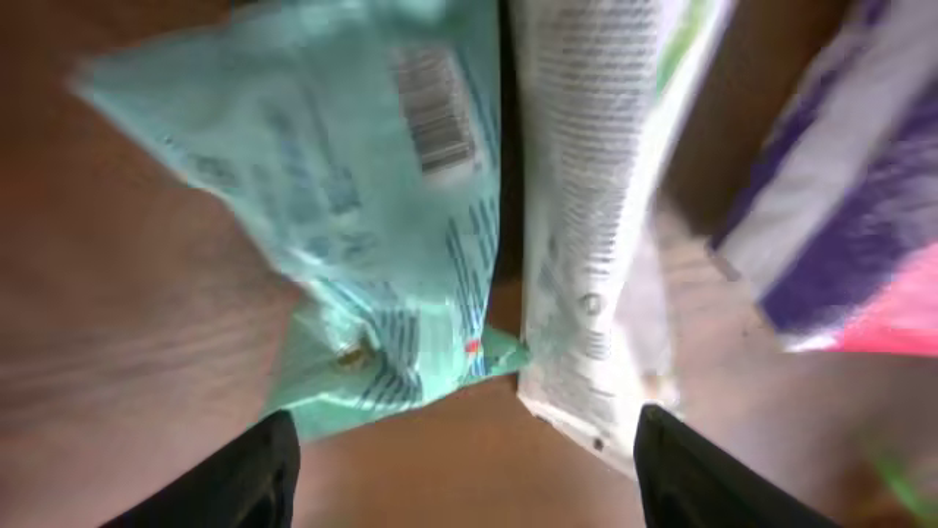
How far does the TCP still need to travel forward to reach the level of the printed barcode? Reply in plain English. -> Close to 29 millimeters.
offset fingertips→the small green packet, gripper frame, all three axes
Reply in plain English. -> Approximately 29 millimeters left, 59 millimeters up and 24 millimeters forward.
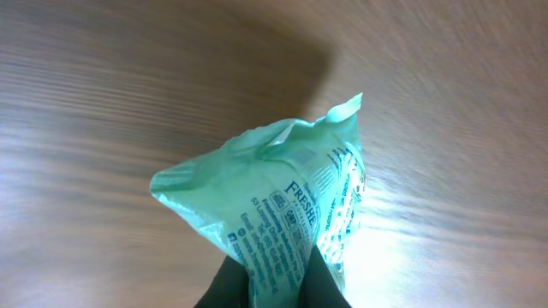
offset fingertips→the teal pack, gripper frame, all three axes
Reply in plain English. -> Approximately 1 millimeter left, 33 millimeters up and 13 millimeters back.
